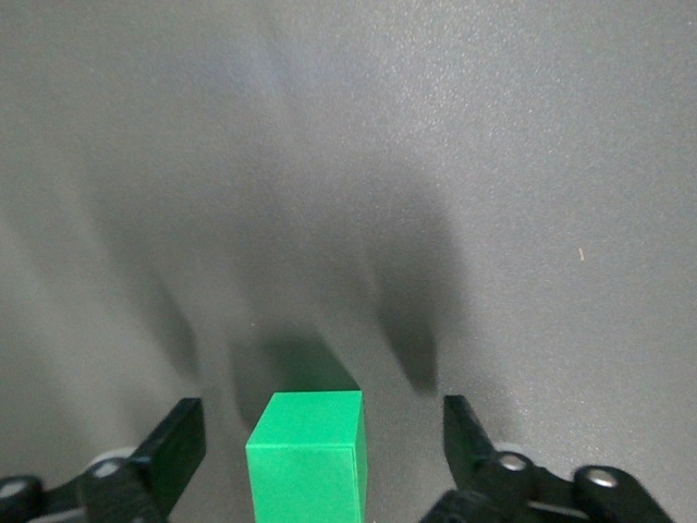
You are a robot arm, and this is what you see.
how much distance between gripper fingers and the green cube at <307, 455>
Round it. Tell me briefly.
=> From the end effector fingertips to the green cube at <307, 455> it is 4 cm.
